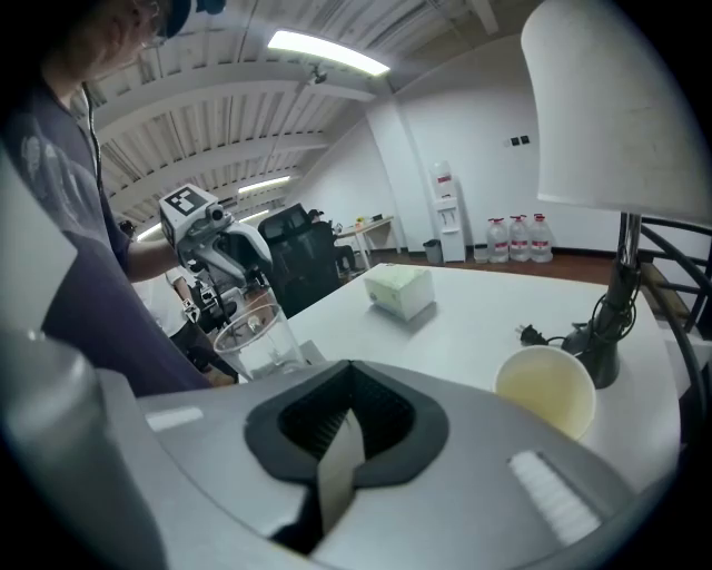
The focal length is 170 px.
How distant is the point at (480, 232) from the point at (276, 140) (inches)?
Approx. 149 in
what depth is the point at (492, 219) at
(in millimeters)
Approx. 1683 mm
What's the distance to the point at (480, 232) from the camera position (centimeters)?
Approx. 196 cm
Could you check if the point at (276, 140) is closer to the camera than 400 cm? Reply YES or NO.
YES
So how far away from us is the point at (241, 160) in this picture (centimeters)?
Approx. 233 cm
